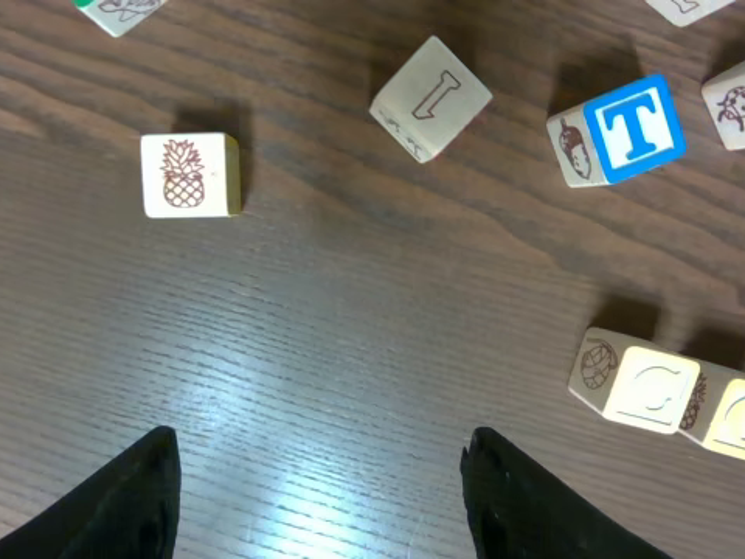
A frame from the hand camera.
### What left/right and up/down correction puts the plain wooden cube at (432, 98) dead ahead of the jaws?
4.1 centimeters to the right and 5.2 centimeters up

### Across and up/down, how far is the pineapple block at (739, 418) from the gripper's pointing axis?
16.1 centimeters to the right and 5.8 centimeters down

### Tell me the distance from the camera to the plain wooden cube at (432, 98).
roughly 17.5 centimeters

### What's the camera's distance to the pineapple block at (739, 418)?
roughly 18.9 centimeters

